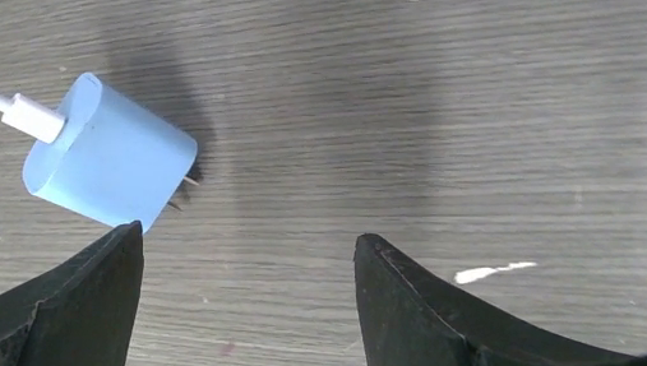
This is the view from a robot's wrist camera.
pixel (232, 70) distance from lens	19.9 centimetres
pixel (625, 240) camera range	18.6 centimetres
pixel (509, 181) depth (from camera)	18.9 centimetres
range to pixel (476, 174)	19.1 centimetres
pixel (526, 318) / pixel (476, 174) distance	5.4 centimetres
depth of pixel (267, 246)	21.4 centimetres
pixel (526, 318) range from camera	19.9 centimetres
